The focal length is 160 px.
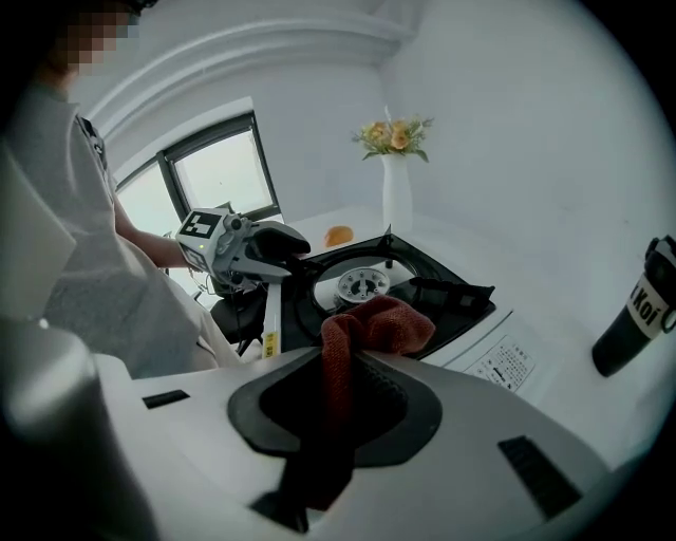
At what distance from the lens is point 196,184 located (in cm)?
108.7

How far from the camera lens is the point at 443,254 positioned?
1.180ft

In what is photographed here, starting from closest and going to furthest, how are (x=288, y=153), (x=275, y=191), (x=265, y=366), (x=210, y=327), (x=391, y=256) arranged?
(x=265, y=366), (x=391, y=256), (x=210, y=327), (x=288, y=153), (x=275, y=191)

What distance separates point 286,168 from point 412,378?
1345 mm

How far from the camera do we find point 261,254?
0.263 m

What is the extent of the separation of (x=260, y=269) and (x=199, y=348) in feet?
0.741

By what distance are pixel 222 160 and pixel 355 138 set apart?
4.599 ft

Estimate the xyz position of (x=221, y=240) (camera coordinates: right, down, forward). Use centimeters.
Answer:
(-17.3, -4.4, 20.8)

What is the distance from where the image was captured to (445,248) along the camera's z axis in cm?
37.8

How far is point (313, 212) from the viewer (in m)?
1.285

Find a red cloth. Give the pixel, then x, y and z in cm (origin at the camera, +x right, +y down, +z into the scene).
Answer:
(371, 324), at (2.5, 4.0, 11.1)

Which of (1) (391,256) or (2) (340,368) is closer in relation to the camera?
(2) (340,368)

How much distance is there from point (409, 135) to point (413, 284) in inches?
14.25

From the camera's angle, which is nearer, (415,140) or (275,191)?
(415,140)

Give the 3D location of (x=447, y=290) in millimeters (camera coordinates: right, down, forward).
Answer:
(117, 22, 148)

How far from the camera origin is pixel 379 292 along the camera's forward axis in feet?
0.607

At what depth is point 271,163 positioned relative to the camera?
100.7 centimetres

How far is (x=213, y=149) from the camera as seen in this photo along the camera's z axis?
984 mm

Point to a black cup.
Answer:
(635,306)
